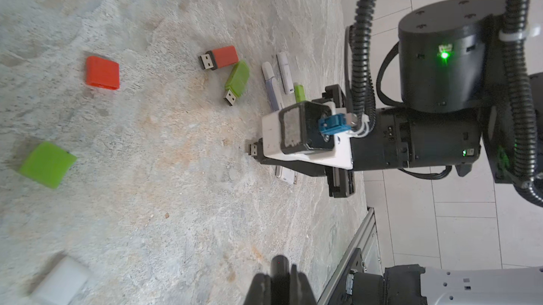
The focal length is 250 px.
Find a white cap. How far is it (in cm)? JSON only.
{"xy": [61, 283], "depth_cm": 13.2}
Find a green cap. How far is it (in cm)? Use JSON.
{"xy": [47, 164], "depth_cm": 12.7}
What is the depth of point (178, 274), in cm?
19.1
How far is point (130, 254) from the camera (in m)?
0.163
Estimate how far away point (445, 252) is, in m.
0.696
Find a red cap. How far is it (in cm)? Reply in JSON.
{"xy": [103, 72], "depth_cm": 15.4}
